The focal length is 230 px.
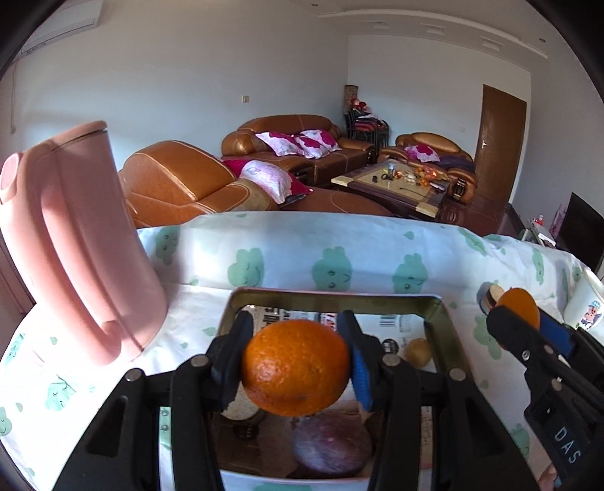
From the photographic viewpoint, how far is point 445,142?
111.14 inches

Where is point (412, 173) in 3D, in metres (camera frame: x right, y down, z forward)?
(1.083, -0.788, 1.844)

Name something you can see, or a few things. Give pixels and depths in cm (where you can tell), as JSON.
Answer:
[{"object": "dark purple fruit", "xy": [332, 446], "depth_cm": 9.3}, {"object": "open metal tin", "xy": [332, 298], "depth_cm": 20.4}, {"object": "small yellowish fruit", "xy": [418, 351], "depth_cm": 17.2}, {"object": "orange", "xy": [295, 367], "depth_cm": 7.8}, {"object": "pink jug", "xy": [72, 242]}]

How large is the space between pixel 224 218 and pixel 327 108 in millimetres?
4003

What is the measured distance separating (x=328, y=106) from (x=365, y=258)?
13.331ft

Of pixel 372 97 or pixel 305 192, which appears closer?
pixel 305 192

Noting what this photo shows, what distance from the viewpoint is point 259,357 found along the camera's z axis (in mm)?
82

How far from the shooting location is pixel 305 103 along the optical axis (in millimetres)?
2930

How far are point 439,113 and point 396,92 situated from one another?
865 millimetres

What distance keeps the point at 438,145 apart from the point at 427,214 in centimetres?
267.5

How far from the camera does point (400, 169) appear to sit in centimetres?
194.5

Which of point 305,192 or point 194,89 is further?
point 194,89

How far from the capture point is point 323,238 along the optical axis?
255 mm

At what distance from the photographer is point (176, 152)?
3.152ft

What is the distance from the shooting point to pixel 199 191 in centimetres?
91.7

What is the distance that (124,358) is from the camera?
167 mm

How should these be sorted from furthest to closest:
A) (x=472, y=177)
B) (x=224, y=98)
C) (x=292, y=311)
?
(x=472, y=177) > (x=224, y=98) > (x=292, y=311)

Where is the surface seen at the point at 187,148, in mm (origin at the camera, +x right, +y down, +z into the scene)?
(-552, -559, 996)
